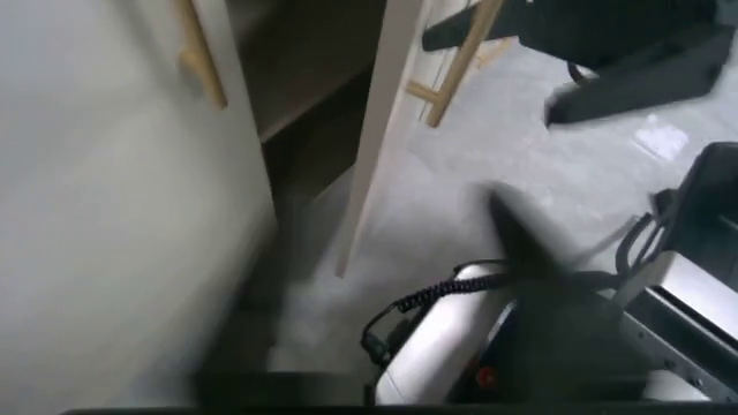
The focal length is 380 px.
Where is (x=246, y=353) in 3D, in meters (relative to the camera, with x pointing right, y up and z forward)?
(-0.227, -0.261, 0.695)

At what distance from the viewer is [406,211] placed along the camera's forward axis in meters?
0.88

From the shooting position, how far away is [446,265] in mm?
843

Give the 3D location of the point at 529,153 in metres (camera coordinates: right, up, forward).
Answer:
(0.398, 0.145, 0.925)

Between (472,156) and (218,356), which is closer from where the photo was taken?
(218,356)

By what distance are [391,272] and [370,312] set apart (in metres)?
0.10

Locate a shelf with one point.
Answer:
[311,80]

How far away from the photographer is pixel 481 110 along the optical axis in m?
0.96

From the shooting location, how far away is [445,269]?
0.84 m

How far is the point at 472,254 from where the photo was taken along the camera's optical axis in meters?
0.87

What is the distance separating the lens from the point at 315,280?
0.77m

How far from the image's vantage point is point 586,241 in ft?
2.86

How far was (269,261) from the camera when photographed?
0.77 metres

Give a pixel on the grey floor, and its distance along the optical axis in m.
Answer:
[462,183], 0.924 m

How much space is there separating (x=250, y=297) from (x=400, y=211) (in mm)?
376

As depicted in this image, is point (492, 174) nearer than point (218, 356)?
No

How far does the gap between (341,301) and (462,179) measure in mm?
421

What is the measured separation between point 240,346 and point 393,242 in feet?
1.23
